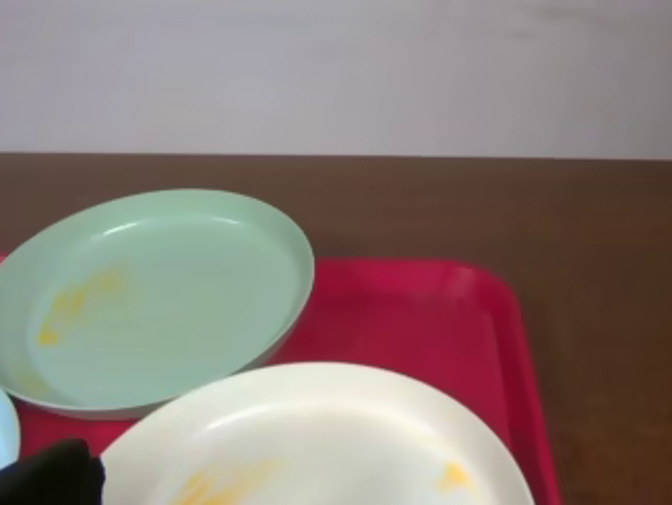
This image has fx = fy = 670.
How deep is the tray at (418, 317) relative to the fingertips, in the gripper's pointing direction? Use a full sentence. For the fingertips to be even with the tray at (418, 317), the arm must advance 0.276 meters.
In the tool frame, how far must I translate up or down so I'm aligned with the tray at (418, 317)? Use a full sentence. The up/down move of the end effector in its own frame that lines it up with the tray at (418, 317) is 0.146 meters down.
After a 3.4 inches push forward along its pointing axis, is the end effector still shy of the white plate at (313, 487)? Yes
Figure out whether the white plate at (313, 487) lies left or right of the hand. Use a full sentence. To reach the white plate at (313, 487), the hand has to go left.
